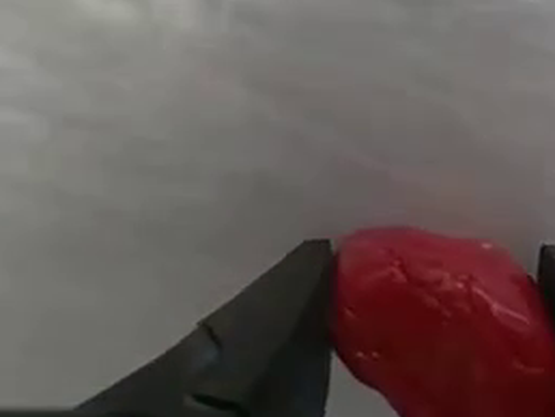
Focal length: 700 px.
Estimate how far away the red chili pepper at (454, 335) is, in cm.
9.0
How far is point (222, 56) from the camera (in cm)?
9.9
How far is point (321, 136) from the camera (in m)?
0.10
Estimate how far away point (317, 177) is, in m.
0.10
